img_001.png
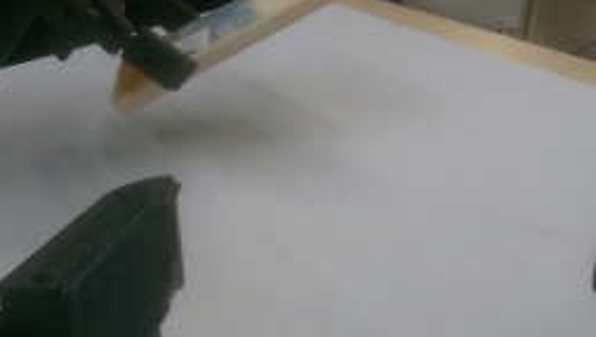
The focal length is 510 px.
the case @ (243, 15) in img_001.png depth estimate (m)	0.339
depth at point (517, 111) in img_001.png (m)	0.392
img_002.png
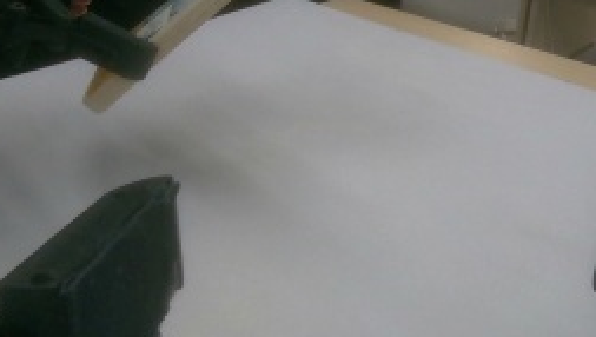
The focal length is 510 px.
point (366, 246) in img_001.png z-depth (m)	0.283
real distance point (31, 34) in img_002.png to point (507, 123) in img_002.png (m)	0.319
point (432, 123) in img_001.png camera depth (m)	0.386
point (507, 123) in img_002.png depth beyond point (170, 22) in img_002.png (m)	0.095
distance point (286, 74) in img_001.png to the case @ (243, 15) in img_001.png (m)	0.136
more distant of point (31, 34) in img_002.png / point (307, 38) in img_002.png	point (307, 38) in img_002.png
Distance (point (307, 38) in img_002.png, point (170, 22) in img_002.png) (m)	0.279
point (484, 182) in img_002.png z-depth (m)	0.326
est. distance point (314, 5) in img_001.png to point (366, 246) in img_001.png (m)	0.153
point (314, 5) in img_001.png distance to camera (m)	0.322
